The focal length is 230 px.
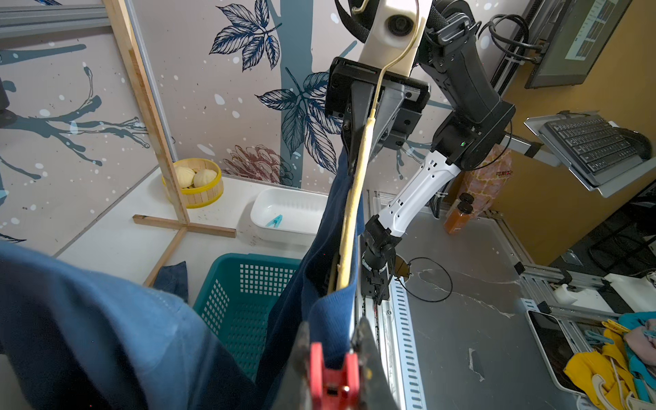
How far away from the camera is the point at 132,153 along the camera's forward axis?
0.75 m

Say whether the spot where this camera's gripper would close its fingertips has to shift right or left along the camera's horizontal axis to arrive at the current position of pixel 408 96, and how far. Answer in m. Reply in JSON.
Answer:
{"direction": "right", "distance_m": 0.081}

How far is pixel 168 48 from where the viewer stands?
0.66 metres

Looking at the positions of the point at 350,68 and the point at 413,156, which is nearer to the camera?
the point at 350,68

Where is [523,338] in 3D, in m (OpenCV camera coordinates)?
(0.483, 0.315, 0.562)

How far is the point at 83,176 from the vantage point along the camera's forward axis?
61.6 cm

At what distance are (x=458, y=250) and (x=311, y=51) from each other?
0.72 m

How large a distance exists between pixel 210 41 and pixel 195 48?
52 millimetres

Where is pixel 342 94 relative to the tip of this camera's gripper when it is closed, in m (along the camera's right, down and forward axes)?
(0.016, -0.153, 0.142)

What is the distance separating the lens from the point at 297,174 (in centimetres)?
88.7

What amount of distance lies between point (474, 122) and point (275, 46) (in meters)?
0.53

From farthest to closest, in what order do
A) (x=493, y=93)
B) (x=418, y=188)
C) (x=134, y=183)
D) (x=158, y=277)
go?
(x=134, y=183)
(x=158, y=277)
(x=418, y=188)
(x=493, y=93)

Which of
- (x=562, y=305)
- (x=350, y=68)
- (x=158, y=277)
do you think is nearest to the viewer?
(x=350, y=68)

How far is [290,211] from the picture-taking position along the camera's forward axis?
0.74m

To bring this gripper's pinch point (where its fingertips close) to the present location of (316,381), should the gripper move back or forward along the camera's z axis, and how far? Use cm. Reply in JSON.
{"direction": "back", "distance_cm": 2.8}

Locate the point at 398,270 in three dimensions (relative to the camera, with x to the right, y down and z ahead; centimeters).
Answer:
(20.1, 18.3, 64.7)

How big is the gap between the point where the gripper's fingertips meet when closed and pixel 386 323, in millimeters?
514

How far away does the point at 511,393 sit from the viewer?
473mm

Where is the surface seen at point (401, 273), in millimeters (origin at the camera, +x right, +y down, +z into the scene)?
(210, 191, 641)

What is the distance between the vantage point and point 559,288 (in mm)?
666

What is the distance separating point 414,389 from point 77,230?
88.6 centimetres

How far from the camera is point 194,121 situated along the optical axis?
791 millimetres

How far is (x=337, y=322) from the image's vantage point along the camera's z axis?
0.09m

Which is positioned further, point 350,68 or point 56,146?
point 56,146

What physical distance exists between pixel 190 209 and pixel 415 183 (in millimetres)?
636

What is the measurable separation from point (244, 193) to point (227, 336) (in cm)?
43.0

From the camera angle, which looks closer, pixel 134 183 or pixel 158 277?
pixel 158 277
